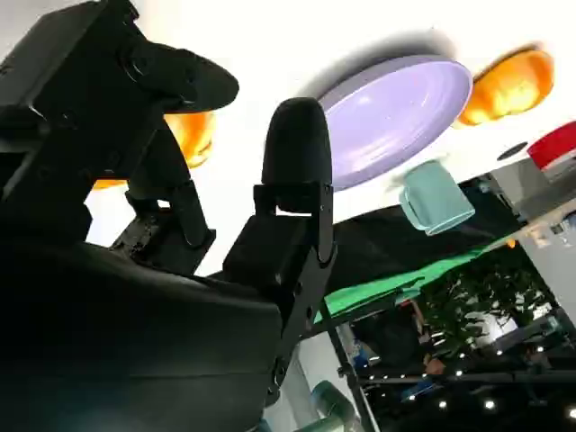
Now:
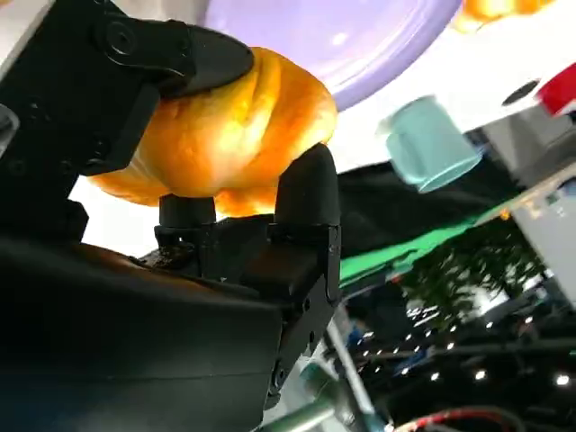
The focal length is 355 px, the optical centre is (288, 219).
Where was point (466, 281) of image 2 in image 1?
[475, 307]
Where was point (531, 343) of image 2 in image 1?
[543, 373]
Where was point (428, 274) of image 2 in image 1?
[437, 300]
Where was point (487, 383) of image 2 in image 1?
[496, 414]
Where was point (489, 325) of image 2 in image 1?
[498, 352]
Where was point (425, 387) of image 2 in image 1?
[432, 416]
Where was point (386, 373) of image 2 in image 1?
[393, 398]
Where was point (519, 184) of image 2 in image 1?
[521, 219]
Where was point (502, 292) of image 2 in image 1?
[511, 319]
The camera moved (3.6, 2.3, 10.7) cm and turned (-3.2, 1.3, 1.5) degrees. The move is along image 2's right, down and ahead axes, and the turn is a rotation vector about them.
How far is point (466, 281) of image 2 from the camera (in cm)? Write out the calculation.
Same point in image 1: (475, 307)
Lens distortion: small
Without the rotation = (475, 307) rotated by (3.2, -1.3, -1.5) degrees = (465, 281)
Shift in x = 465 − 466 = -1 px, too small to triangulate
Depth by eye ≈ 366.4 cm
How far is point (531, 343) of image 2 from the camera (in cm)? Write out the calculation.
Same point in image 1: (543, 373)
Lens distortion: small
Without the rotation = (543, 373) rotated by (3.2, -1.3, -1.5) degrees = (529, 341)
Shift in x = 529 − 531 = -2 px, too small to triangulate
Depth by eye ≈ 407.9 cm
